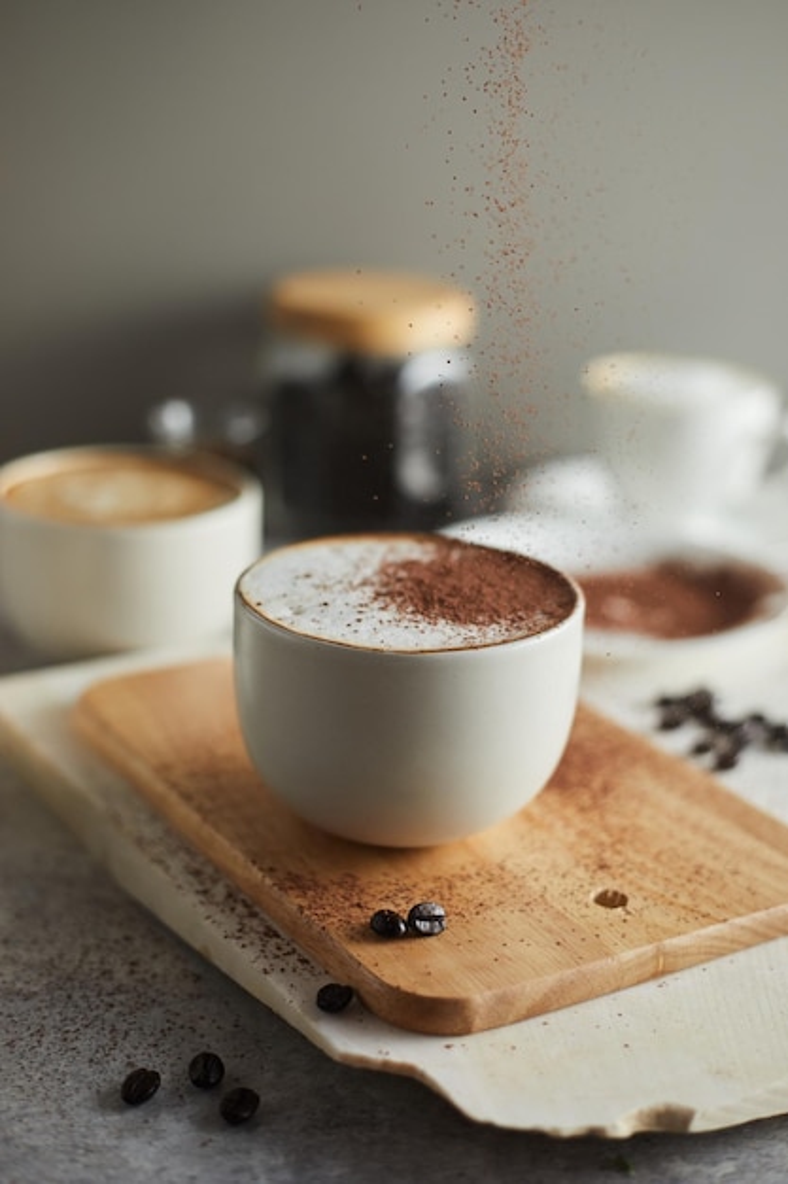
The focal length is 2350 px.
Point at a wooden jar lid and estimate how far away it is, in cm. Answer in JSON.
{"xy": [373, 311], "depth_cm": 101.9}
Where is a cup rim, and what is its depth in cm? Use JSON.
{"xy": [395, 649], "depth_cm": 61.3}
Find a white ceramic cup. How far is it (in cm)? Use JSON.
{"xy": [397, 696], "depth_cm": 61.5}
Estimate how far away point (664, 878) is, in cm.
64.8
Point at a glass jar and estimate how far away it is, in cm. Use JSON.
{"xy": [363, 403], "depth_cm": 102.4}
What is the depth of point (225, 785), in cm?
69.4
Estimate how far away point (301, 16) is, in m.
1.123
